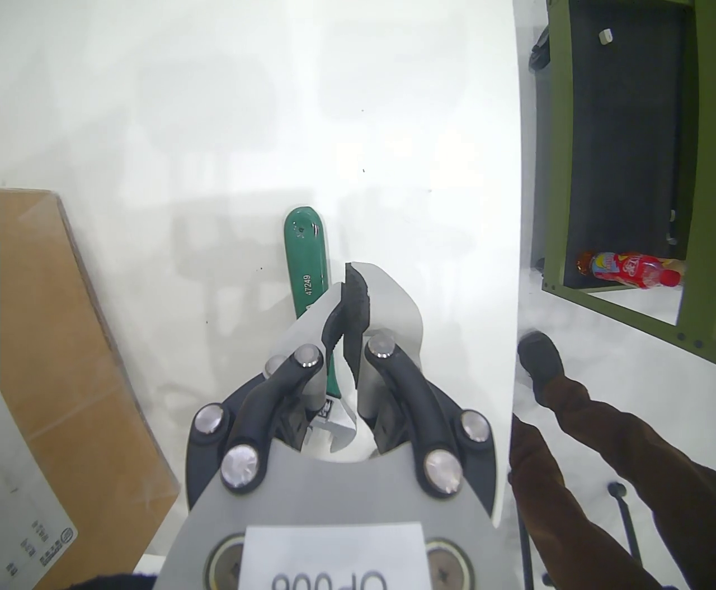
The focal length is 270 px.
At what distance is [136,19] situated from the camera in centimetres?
11.9

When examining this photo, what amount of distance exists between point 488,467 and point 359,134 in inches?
5.50

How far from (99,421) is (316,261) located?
0.162 m

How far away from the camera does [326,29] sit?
118 millimetres

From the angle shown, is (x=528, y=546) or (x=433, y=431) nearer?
(x=433, y=431)

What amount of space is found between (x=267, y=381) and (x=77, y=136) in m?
0.176

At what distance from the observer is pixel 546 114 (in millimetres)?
650

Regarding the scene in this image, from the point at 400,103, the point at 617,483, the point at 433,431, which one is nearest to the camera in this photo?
the point at 433,431

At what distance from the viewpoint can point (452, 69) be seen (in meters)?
0.120

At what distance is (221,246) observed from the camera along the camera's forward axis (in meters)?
0.149

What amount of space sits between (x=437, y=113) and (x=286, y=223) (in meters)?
0.093

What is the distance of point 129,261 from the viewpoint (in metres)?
0.155

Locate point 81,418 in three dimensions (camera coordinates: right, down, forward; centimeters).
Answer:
(-15.0, 7.4, 14.3)

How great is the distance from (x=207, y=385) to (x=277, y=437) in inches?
5.21

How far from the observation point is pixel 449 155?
0.130 m

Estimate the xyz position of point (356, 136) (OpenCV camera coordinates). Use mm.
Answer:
(5, -75, 131)

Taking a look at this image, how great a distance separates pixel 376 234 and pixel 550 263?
26.99 inches

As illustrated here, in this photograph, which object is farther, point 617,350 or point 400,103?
point 617,350

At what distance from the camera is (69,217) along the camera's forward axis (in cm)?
14.9

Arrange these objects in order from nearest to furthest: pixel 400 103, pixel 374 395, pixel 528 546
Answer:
pixel 374 395, pixel 400 103, pixel 528 546

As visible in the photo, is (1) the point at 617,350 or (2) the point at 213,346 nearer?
(2) the point at 213,346

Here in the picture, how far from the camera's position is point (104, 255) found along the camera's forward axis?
155mm

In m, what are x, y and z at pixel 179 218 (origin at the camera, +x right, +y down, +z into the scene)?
(-0.092, -0.039, 0.146)
